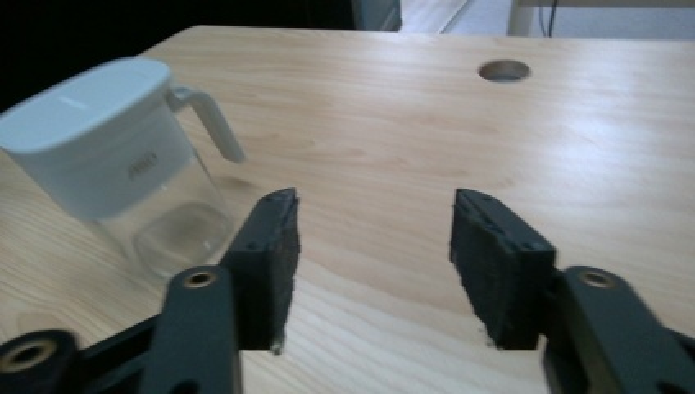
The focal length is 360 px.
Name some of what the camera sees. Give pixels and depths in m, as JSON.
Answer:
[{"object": "jug", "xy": [123, 155], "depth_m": 0.182}]

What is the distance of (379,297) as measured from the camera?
20.3 centimetres

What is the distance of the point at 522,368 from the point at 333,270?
11.2cm

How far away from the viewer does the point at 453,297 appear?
0.643 ft

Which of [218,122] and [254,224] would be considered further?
[218,122]

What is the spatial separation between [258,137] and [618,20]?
79.90 inches

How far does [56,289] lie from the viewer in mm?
246

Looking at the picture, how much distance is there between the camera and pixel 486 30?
6.178ft

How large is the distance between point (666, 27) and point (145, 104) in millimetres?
2120

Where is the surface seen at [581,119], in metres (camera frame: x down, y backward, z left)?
(-0.062, -0.285, -0.189)

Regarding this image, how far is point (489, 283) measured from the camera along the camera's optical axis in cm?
7.9

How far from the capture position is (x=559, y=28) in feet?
5.497

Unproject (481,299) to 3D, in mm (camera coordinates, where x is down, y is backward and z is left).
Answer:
(24, -84, -32)

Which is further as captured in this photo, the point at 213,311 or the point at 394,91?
the point at 394,91

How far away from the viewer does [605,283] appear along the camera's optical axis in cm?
6.6

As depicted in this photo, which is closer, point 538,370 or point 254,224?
point 254,224

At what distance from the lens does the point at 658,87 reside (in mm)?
298

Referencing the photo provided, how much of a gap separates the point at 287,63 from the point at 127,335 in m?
0.441
